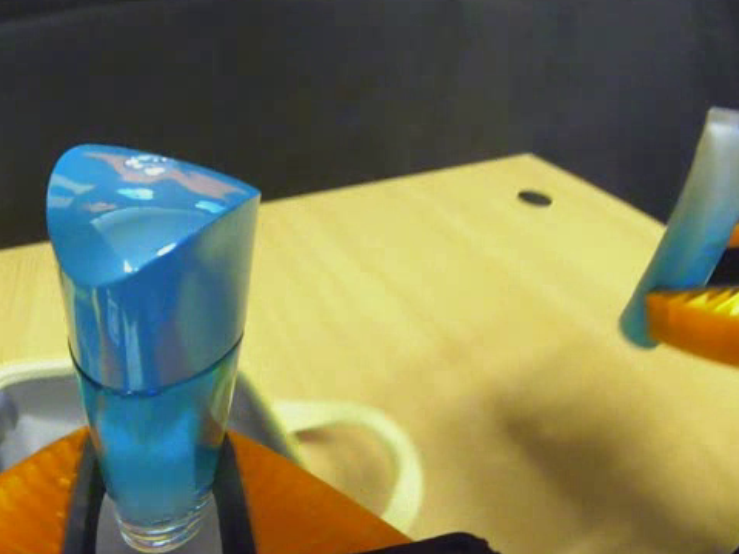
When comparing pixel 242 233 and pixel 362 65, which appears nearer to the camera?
pixel 242 233

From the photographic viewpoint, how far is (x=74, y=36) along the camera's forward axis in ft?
1.233

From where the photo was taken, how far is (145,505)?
0.385ft

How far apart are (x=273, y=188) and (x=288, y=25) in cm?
25.4

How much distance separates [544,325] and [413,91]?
402mm

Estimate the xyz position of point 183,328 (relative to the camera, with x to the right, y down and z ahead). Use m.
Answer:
(-0.030, 0.010, 0.077)

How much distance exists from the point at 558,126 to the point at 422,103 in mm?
387

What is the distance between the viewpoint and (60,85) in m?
0.403

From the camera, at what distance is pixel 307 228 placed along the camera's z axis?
65.5 cm

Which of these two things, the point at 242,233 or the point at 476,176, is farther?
the point at 476,176

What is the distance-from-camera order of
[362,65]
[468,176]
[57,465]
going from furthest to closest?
[468,176]
[362,65]
[57,465]

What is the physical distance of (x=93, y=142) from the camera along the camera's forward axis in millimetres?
473

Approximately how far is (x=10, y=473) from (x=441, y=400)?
37.3 centimetres

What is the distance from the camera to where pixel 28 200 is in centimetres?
47.8

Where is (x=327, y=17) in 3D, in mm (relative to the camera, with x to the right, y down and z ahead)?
(-25, -350, 525)

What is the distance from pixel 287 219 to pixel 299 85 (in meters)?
0.208

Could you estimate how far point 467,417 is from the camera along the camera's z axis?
413mm

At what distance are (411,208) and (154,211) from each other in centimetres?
67.1

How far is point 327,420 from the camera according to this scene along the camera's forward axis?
0.339m

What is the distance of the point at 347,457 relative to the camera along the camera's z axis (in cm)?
35.5

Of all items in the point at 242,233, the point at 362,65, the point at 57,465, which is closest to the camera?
the point at 242,233

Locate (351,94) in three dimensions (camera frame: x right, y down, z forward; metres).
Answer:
(-0.010, -0.270, 0.621)
